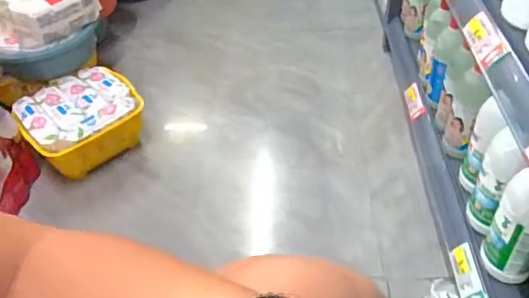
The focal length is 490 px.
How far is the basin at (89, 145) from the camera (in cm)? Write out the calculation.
Edge pixels: (31, 147), (139, 93)
Actual span ≈ 25.7 cm
Span in pixels = √((139 − 31)² + (147 − 93)²) = 121 px
Distance from the camera = focal length × actual span / span in pixels = 490 × 25.7 / 121 = 104.1 cm
